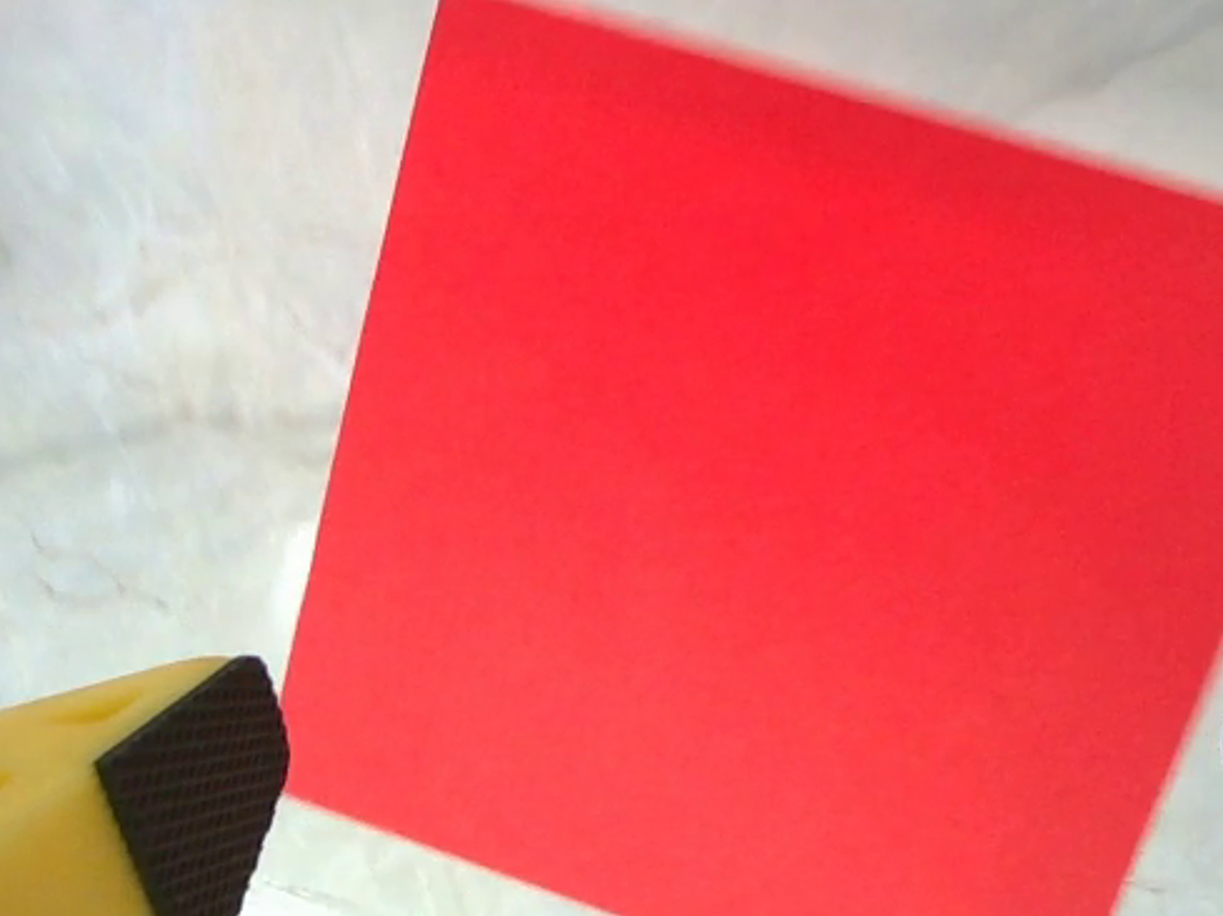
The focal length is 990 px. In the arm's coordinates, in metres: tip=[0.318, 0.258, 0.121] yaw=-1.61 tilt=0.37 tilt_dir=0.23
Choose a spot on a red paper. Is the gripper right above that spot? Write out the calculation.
Red paper: pixel (814, 461)
Going straight down, the gripper lands at: (807, 448)
Error right in the image ≈ 0.001 m
Error up in the image ≈ -0.003 m
Image right, in the arm's axes = (cos(yaw), sin(yaw)) = (cos(-1.61), sin(-1.61)) = (-0.039, -0.999)
Image up, in the arm's axes = (-sin(yaw), cos(yaw)) = (0.999, -0.039)
Move = error right × image right + error up × image up = 0.001 × (-0.039, -0.999) + (-0.003) × (0.999, -0.039) = (-0.003, -0.001) m
Target = tip + move = (0.318, 0.258) + (-0.003, -0.001) = (0.315, 0.257) m
Distance to move = √((-0.003)² + (-0.001)²) = 0.003 m
Lined up (within 0.02 m)? 0.003 < 0.02, so yes
